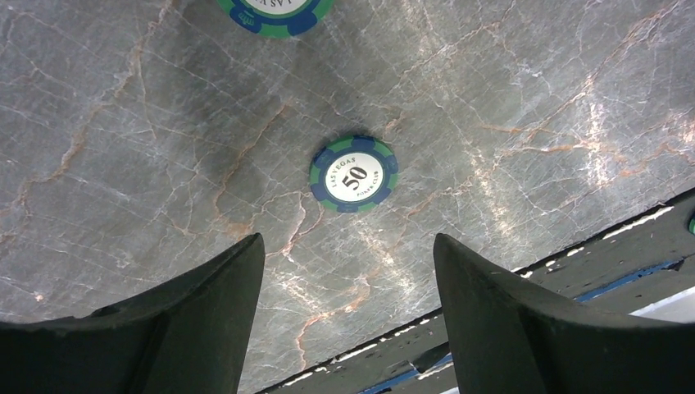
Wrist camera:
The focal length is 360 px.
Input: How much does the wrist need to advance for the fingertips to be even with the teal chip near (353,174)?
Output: 1.1 inches
